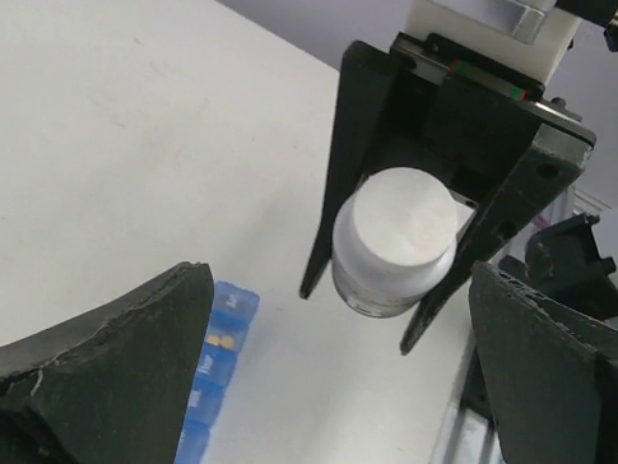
### For this image, is the camera closer to the surface at <410, 250> or not, when compared with the surface at <294, 154>?
1: Yes
2: No
1: Yes

### Quick one: depth of the surface at <143, 241>?
1: 448 millimetres
2: 268 millimetres
1: 448 millimetres

### Find the distance between the surface at <173, 151> and the surface at <608, 115>.
1: 789 millimetres
2: 541 millimetres
2: 541 millimetres

### From the camera, how far is the surface at <173, 151>?
1: 113 millimetres
2: 520 millimetres
3: 243 millimetres
2: 520 millimetres

### camera to the surface at <608, 115> distance pls
1: 618 millimetres
2: 5058 millimetres
3: 1246 millimetres
4: 2510 millimetres
1: 618 millimetres

### Given the surface at <359, 101> and the surface at <277, 177>, return the one closer to the camera.
1: the surface at <277, 177>
2: the surface at <359, 101>
2: the surface at <359, 101>

### I'm wondering how far the surface at <359, 101> is from the surface at <294, 154>.
1: 383 millimetres
2: 244 millimetres
3: 602 millimetres
4: 155 millimetres
1: 383 millimetres

### In three-dimensional space, how far apart are the surface at <277, 177> and the surface at <143, 241>?
1: 282 millimetres
2: 158 millimetres
2: 158 millimetres

